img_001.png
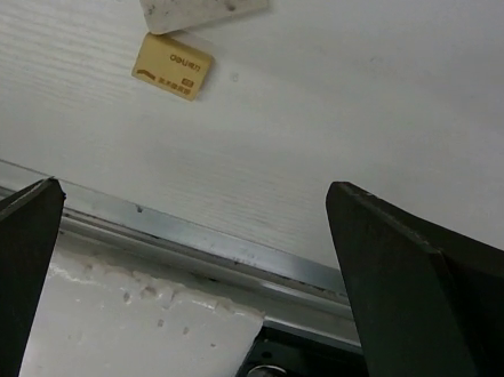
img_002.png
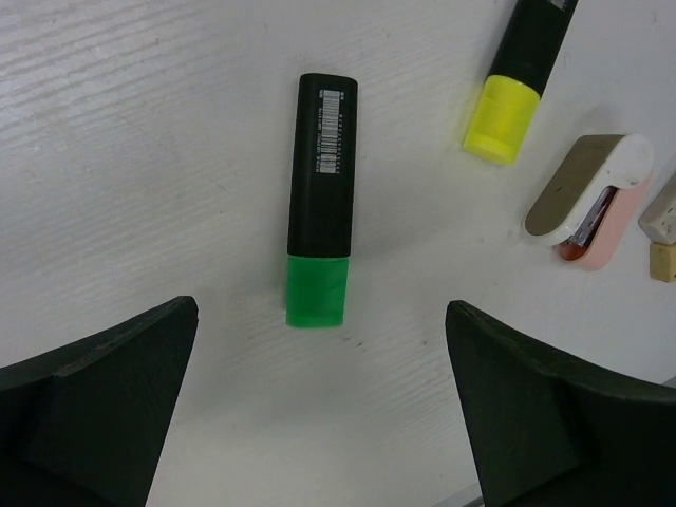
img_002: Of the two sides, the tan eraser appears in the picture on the right.
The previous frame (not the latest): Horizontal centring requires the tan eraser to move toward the right.
